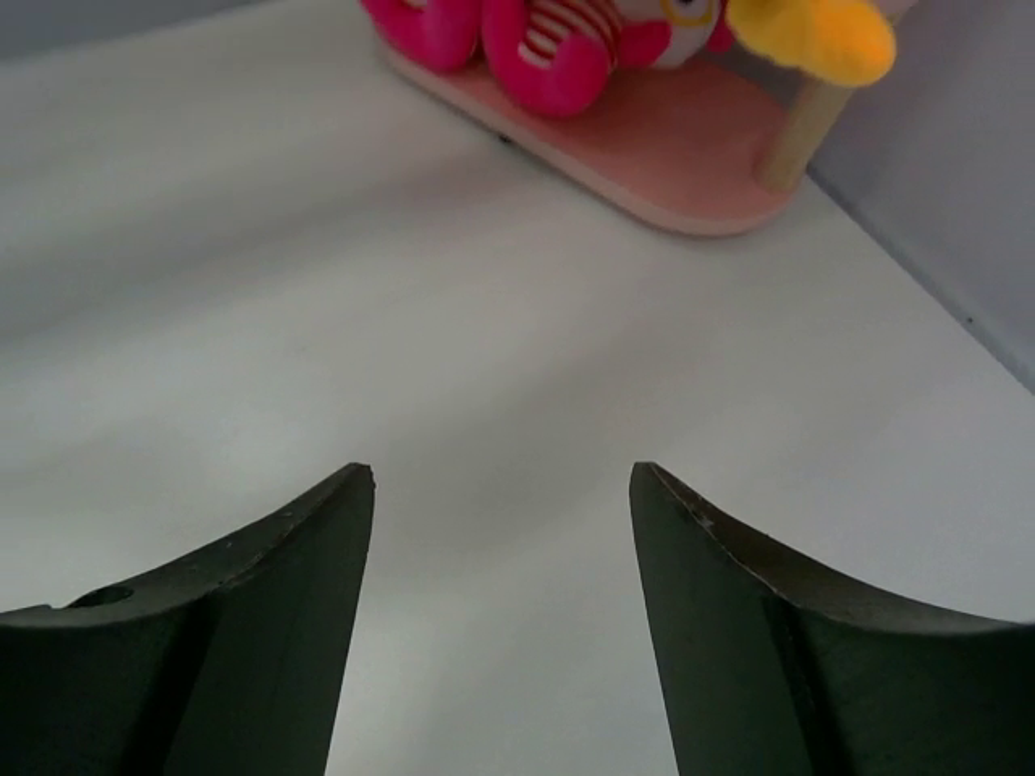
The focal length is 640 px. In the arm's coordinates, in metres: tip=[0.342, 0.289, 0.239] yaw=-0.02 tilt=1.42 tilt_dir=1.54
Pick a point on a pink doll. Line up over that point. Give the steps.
Pink doll: pixel (555, 52)
Going straight down, the gripper lands at: (474, 641)
Error right in the picture: about 0.039 m
Error up in the picture: about 0.369 m
Picture right, in the arm's axes = (cos(yaw), sin(yaw)) = (cos(-0.02), sin(-0.02)) = (1.000, -0.020)
Picture up, in the arm's axes = (-sin(yaw), cos(yaw)) = (0.020, 1.000)
Move = error right * picture right + error up * picture up = 0.039 * (1.000, -0.020) + 0.369 * (0.020, 1.000) = (0.046, 0.368) m
New position = tip + move = (0.342, 0.289) + (0.046, 0.368) = (0.388, 0.657) m
Length of the move = sqrt(0.046^2 + 0.368^2) = 0.371 m
Already lined up (within 0.02 m)? 0.371 >= 0.02, so no
